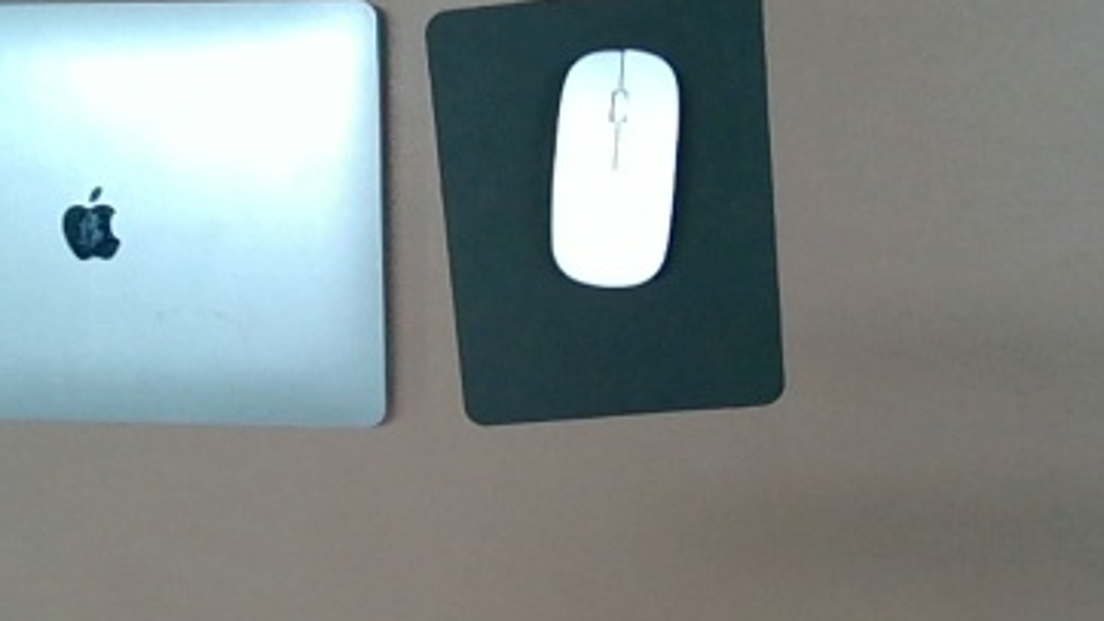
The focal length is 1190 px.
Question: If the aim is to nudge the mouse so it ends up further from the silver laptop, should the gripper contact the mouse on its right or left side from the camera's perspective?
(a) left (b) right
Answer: a

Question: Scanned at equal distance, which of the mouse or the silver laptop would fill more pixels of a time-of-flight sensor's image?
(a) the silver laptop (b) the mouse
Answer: a

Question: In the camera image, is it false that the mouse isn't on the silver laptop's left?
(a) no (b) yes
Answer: a

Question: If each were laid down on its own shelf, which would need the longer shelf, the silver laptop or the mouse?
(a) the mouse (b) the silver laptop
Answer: b

